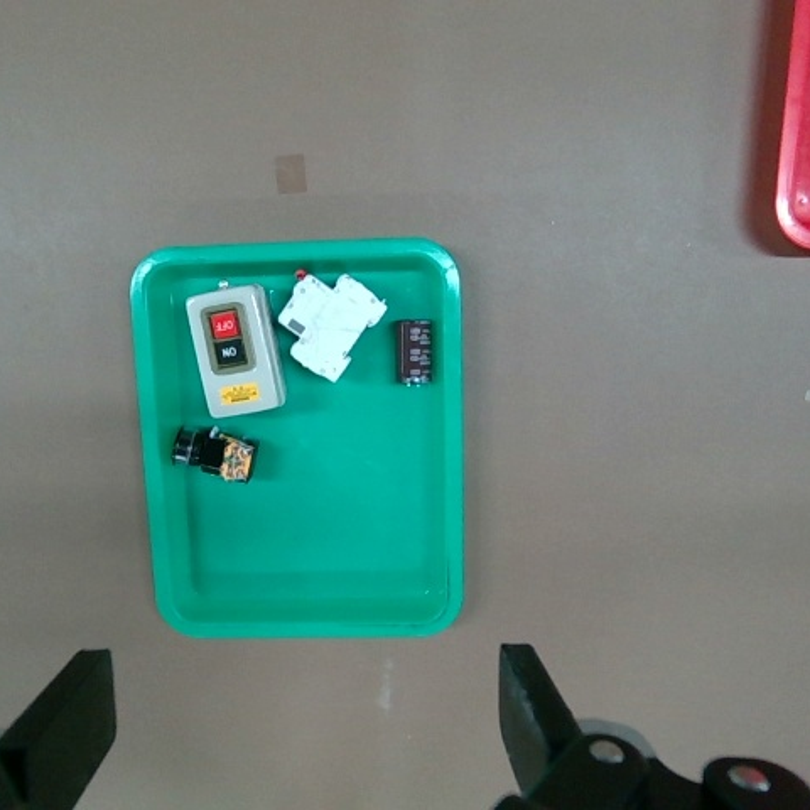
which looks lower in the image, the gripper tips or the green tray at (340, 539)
the gripper tips
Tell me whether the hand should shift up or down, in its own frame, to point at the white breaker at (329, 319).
up
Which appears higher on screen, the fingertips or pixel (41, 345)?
pixel (41, 345)
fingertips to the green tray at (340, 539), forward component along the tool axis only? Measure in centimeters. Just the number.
40.3
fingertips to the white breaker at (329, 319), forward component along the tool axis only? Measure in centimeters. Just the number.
35.4
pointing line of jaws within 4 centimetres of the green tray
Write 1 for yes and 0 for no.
0
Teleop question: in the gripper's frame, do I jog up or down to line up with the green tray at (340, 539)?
down
